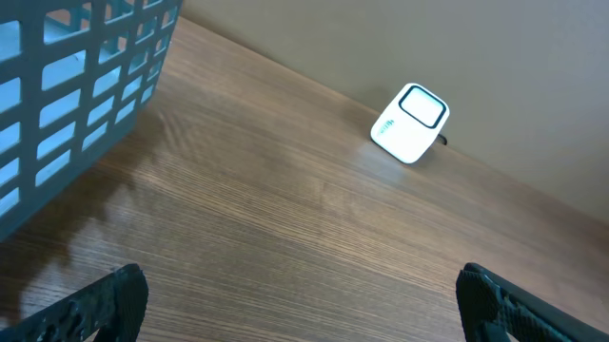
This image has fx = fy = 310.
After a 18 centimeters push forward along its pointing axis, is the end effector still shy of the grey-blue plastic basket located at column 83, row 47? Reply YES or NO.
Answer:
NO
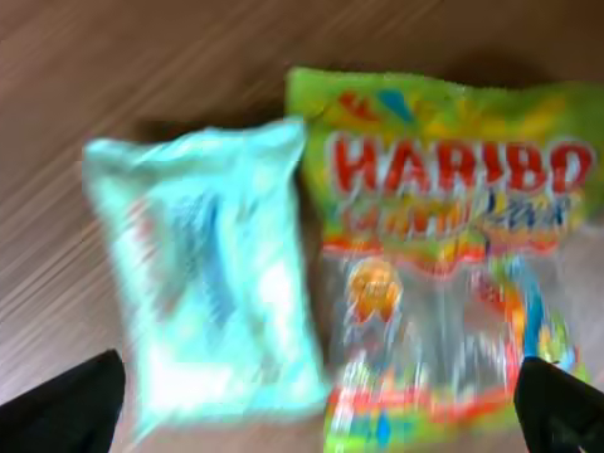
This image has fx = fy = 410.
After a 3.3 centimeters push forward along its pointing axis, is the end effector still shy of the teal packet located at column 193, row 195? Reply YES or NO.
Answer:
YES
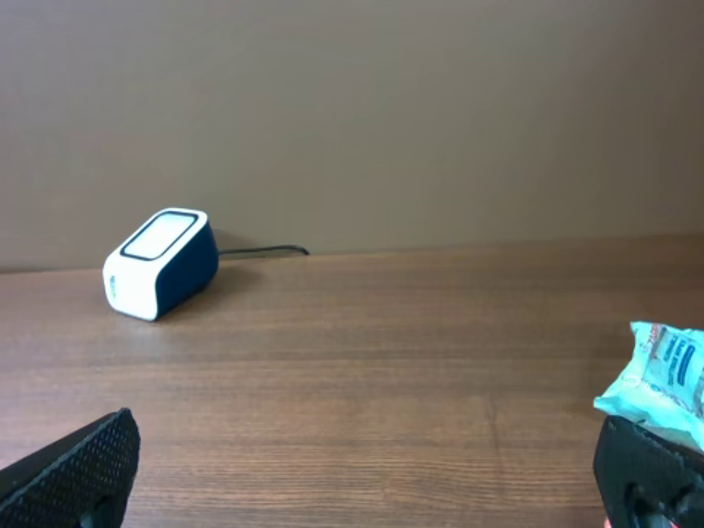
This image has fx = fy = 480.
After a 9 centimeters push forward along its pointing axis, is the end effector still shy of the teal packet? Reply YES or NO.
Answer:
YES
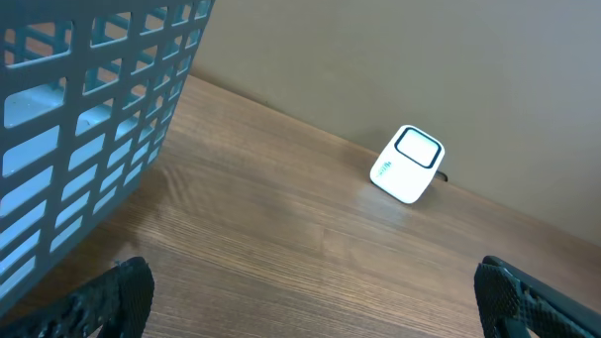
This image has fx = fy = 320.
After a 10 centimeters push forward along its pointing axis, is the end effector still shy of the grey-blue plastic basket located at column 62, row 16? Reply YES or NO.
Answer:
NO
